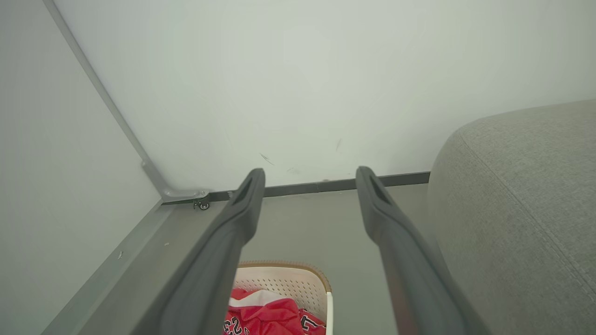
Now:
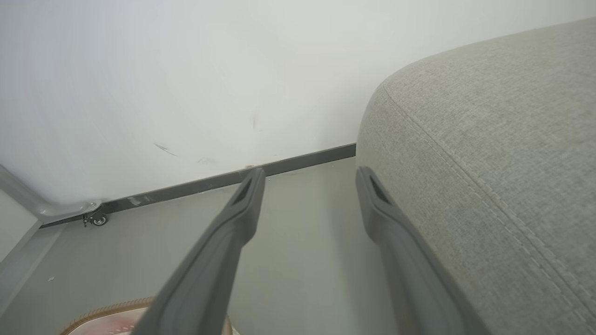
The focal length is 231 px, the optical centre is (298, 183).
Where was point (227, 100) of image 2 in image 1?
[323, 127]
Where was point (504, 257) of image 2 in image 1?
[531, 244]
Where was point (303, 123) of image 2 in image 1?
[380, 150]
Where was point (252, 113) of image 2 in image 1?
[339, 138]
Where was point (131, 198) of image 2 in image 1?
[230, 192]
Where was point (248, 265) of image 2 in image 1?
[322, 258]
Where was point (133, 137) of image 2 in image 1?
[245, 147]
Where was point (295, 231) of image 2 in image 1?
[363, 238]
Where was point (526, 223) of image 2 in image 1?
[545, 226]
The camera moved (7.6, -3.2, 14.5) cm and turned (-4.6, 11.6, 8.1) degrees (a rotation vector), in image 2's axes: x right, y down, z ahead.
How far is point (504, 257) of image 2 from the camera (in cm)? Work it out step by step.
Same point in image 1: (531, 244)
Lens distortion: too large to triangulate
Estimated depth ≈ 13.1 cm
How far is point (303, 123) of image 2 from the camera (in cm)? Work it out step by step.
Same point in image 1: (380, 150)
Lens distortion: small
Without the rotation = (380, 150) rotated by (4.6, -11.6, -8.1) degrees = (325, 125)
Parallax in x = 325 − 303 = 22 px
Pixels from centre = 325 − 298 = 27 px
Depth = (focal length × move right − pixels from centre × move ahead) ÷ parallax = (231 × 7.6 − 27 × 14.5) ÷ 22 = (1755.6 − 391.5) ÷ 22 = 1364.1 ÷ 22 = 62.0 cm
